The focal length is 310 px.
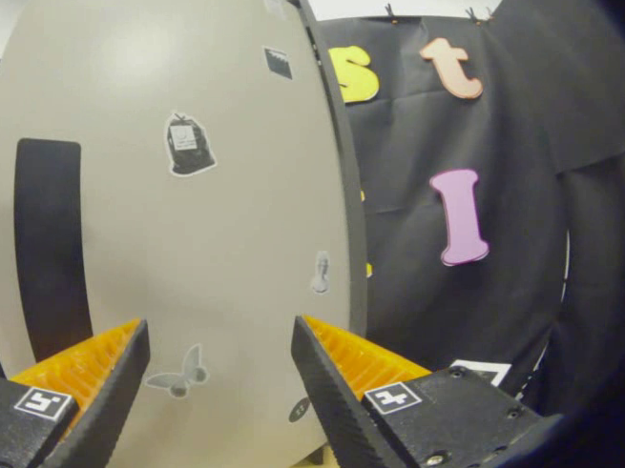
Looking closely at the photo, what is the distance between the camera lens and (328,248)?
0.34 meters

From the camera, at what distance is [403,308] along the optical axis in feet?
2.61

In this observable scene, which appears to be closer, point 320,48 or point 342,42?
point 320,48

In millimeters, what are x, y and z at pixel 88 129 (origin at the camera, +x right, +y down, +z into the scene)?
(-129, -71, 134)

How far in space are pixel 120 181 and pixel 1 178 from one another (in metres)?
0.07

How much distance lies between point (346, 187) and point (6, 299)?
348 mm

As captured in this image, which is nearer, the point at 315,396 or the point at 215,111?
the point at 315,396

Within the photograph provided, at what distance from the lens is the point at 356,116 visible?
2.805ft

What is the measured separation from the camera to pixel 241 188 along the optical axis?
0.24 m

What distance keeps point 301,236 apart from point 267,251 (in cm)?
4.8

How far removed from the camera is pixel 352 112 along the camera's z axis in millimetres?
857

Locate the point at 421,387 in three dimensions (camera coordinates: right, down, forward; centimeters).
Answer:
(4.2, 5.8, 8.8)

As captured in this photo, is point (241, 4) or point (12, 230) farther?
point (241, 4)

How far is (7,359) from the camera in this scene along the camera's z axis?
8.6 cm

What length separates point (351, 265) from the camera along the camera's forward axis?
0.37m

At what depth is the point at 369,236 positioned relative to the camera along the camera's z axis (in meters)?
0.82

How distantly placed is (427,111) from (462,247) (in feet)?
1.45
